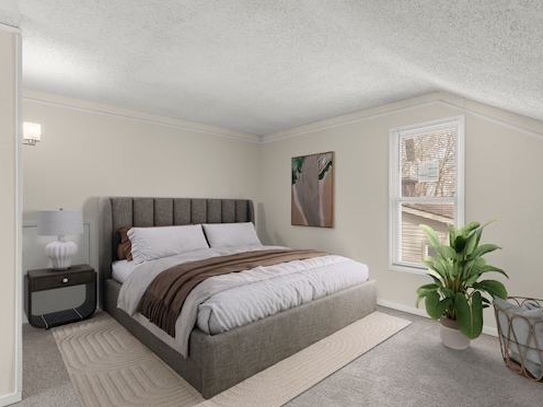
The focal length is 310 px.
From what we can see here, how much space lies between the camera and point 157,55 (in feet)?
8.35

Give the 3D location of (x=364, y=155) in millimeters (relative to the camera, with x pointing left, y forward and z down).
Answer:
(-1164, 3839, -589)

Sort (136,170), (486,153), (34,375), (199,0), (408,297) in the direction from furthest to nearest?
1. (136,170)
2. (408,297)
3. (486,153)
4. (34,375)
5. (199,0)

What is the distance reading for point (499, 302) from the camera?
2278 millimetres

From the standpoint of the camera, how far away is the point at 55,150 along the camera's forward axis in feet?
11.6

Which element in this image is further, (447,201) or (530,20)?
(447,201)

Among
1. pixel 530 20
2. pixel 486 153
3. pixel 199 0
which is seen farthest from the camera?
pixel 486 153

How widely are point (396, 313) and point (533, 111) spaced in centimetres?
231

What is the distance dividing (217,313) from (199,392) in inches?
20.2

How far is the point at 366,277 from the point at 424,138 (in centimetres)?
167

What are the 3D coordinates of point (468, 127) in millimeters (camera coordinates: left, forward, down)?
(-1947, 2980, -749)

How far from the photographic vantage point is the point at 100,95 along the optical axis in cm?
355

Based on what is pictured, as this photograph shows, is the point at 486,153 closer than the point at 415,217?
Yes

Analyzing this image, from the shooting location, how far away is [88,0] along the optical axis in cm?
188

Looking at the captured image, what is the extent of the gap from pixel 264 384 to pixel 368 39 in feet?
7.88

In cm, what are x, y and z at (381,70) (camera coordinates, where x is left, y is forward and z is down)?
(-96, 267, -115)

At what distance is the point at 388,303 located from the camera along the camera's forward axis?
358cm

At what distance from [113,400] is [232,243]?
93.0 inches

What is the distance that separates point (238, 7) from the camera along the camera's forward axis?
6.11ft

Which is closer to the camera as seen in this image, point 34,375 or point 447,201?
point 34,375

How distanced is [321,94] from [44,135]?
296 centimetres

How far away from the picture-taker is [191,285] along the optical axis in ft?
7.63

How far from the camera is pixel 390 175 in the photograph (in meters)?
3.57
